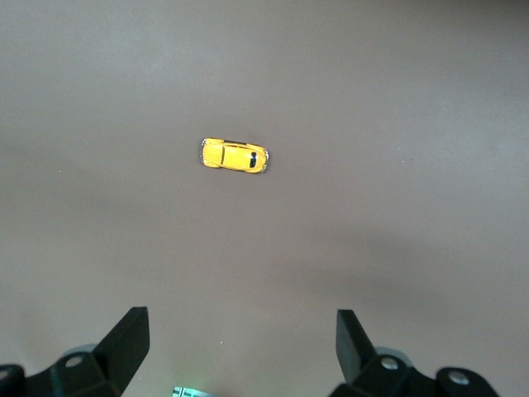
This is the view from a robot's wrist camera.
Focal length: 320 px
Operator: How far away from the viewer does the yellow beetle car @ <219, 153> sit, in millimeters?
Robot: around 517 mm
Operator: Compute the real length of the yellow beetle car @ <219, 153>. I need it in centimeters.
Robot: around 11.0 cm
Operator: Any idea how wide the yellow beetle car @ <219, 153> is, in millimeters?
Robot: around 48 mm
